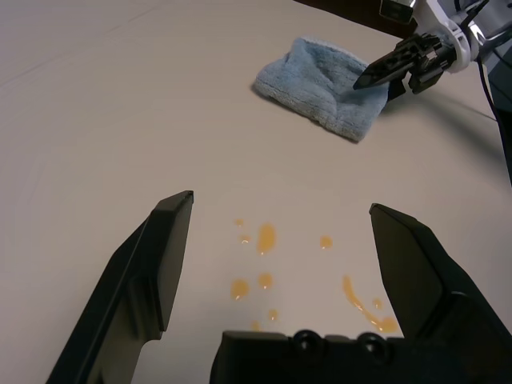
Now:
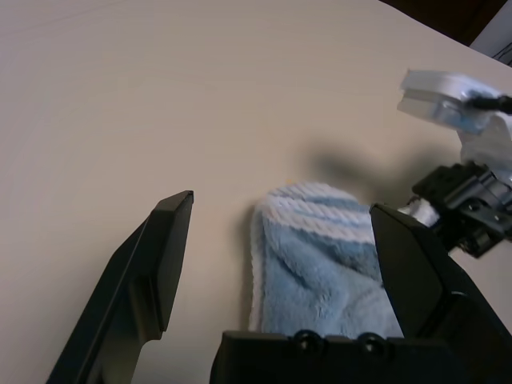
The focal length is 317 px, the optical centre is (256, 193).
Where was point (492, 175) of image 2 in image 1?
moved
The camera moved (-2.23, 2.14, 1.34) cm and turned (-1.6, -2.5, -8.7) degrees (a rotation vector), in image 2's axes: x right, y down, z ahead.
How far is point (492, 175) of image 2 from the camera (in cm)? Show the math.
In image 1: it moved, so can't triangulate
Depth: about 21.6 cm
